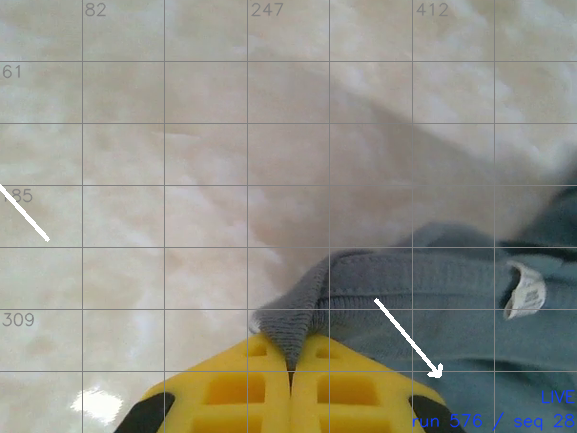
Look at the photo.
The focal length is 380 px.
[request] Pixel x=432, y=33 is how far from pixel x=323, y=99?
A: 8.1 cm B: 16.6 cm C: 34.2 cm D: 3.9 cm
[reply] A: 8.1 cm
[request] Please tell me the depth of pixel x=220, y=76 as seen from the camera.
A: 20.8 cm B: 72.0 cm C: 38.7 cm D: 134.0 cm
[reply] A: 20.8 cm
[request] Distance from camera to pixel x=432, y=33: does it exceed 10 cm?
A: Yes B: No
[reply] A: Yes
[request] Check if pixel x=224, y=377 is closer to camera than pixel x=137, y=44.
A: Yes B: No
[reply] A: Yes
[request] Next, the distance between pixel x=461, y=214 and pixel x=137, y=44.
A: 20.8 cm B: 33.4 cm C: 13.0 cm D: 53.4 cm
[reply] A: 20.8 cm
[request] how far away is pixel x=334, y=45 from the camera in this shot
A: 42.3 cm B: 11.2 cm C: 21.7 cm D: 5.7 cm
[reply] C: 21.7 cm
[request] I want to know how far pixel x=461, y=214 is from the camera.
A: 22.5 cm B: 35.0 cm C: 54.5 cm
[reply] A: 22.5 cm
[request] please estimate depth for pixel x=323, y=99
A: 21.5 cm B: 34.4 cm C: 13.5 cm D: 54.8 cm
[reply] A: 21.5 cm
